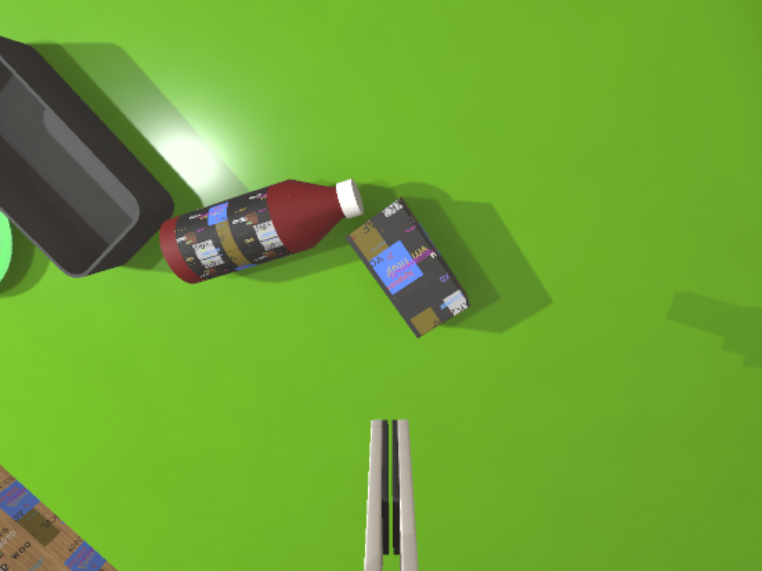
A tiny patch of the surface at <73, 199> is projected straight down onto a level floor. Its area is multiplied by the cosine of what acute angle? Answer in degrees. about 0°
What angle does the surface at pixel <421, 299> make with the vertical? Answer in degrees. about 90°
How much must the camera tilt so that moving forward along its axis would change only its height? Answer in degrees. about 16°
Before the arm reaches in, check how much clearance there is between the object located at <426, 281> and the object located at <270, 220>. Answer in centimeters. about 0.7 cm
